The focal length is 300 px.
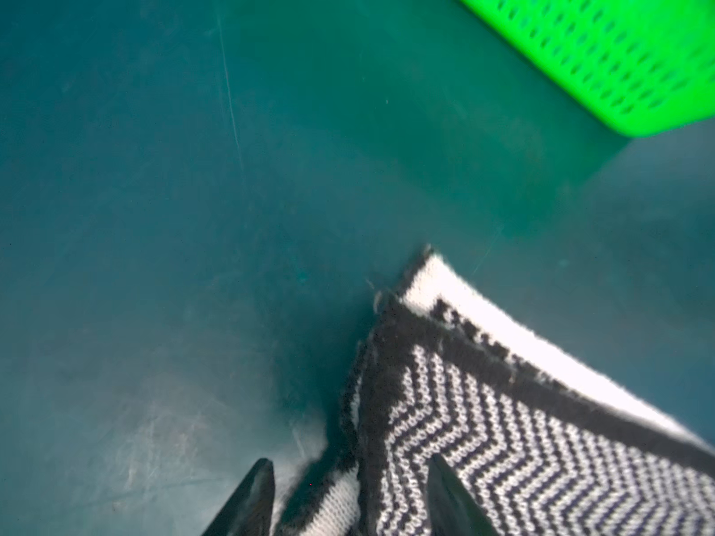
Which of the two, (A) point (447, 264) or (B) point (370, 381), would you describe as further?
(A) point (447, 264)

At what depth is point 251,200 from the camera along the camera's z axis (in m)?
0.138

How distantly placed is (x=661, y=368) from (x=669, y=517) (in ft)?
0.246

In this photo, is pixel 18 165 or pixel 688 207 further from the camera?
pixel 688 207

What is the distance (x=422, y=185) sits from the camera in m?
0.159

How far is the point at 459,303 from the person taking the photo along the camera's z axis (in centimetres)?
15.4

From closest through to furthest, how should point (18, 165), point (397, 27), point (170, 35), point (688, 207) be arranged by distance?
point (18, 165) → point (170, 35) → point (397, 27) → point (688, 207)

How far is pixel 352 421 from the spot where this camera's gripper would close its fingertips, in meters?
0.041

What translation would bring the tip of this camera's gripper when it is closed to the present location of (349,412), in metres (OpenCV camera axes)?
(-0.001, 0.006, 0.042)

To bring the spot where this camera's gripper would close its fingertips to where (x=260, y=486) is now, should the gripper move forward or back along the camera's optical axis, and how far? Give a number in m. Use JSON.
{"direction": "back", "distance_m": 0.021}

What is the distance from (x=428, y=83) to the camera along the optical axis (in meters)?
0.168

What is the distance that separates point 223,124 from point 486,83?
0.144 metres

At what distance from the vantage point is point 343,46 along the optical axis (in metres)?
0.159

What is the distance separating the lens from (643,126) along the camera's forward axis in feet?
0.584

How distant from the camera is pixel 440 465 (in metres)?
0.100

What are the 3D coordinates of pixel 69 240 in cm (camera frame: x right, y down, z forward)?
(-11.8, -1.0, 12.0)

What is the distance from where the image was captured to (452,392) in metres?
0.141

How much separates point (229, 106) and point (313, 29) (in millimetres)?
58

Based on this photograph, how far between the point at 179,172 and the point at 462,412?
0.165m

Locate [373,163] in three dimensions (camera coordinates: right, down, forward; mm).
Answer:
(8, -49, 154)

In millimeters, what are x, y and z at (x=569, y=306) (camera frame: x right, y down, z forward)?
(119, 21, 171)

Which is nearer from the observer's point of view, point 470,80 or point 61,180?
point 61,180

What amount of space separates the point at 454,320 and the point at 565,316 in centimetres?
6.9

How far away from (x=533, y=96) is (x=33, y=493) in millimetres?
295

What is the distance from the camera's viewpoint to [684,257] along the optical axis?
197 millimetres

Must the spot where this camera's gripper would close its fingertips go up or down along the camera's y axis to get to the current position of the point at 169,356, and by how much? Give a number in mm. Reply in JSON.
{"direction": "up", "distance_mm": 21}

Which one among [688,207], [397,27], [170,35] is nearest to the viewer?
[170,35]
